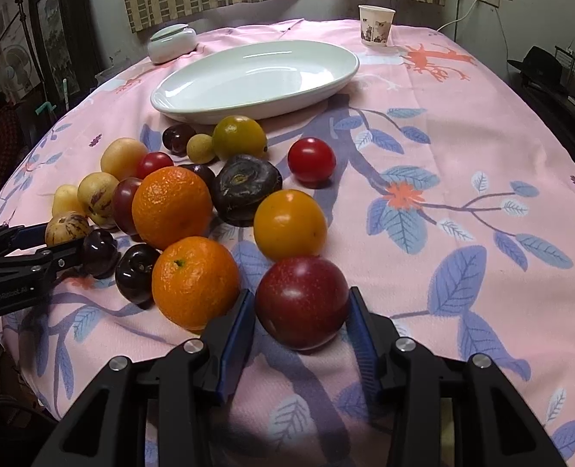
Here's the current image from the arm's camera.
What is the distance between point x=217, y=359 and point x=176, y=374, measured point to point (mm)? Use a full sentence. distance from point x=217, y=359 to point x=176, y=374 is roughly 15 mm
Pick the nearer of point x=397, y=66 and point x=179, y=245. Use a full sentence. Between point x=397, y=66 and point x=179, y=245, the one that comes first in depth is point x=179, y=245.
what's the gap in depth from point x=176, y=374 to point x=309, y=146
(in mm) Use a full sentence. Compared with point x=176, y=374, point x=309, y=146 is farther from the lens by 101 mm.
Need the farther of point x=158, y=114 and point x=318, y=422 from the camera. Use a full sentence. Checking point x=158, y=114 against point x=318, y=422, the farther from the camera turns out to be point x=158, y=114.
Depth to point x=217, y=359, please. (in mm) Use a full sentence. Point x=217, y=359 lies at roughly 73 mm from the camera.
